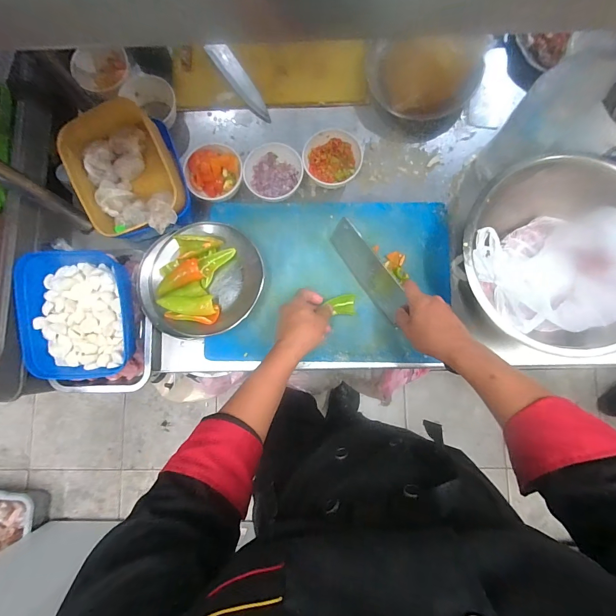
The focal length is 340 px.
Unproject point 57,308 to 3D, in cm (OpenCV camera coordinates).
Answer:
(-42.5, 0.1, 56.8)

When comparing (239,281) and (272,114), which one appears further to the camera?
(272,114)

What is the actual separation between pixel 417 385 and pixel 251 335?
98.7 centimetres

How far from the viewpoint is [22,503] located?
1.205m

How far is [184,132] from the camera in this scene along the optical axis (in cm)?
68.1

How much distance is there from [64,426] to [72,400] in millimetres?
142

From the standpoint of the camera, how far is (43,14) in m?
0.622

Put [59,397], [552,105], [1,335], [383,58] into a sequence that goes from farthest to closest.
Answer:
[59,397] → [383,58] → [1,335] → [552,105]

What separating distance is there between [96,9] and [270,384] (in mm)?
830

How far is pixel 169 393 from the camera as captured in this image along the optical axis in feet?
3.061

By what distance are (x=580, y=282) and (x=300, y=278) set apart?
1.480 feet

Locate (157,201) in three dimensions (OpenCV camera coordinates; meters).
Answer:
(-0.254, -0.179, 0.572)

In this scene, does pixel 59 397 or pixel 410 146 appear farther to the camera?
pixel 59 397

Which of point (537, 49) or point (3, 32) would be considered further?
point (537, 49)

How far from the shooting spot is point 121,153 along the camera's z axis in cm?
60.3

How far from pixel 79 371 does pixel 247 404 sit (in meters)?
0.360

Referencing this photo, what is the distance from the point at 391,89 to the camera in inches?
26.31

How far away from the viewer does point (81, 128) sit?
55.6 cm

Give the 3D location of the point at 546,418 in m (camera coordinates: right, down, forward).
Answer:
(0.256, 0.119, 0.361)

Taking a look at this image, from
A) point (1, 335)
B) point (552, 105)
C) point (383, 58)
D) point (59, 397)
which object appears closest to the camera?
point (552, 105)

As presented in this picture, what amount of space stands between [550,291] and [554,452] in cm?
28.8

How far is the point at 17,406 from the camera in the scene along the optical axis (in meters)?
1.410

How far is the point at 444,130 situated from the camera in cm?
68.1
